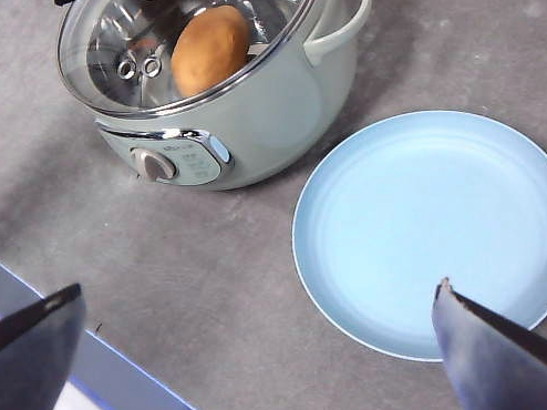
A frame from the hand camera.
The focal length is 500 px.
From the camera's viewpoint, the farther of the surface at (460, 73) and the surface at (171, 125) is the surface at (460, 73).
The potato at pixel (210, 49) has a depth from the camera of 42 centimetres.
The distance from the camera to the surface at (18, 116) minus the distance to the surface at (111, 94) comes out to 21 centimetres.
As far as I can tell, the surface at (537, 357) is 10 centimetres from the camera.
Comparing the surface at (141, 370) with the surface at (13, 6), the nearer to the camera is the surface at (141, 370).
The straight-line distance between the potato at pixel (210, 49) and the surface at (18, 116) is 35 centimetres.
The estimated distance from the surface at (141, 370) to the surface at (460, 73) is 38 centimetres.
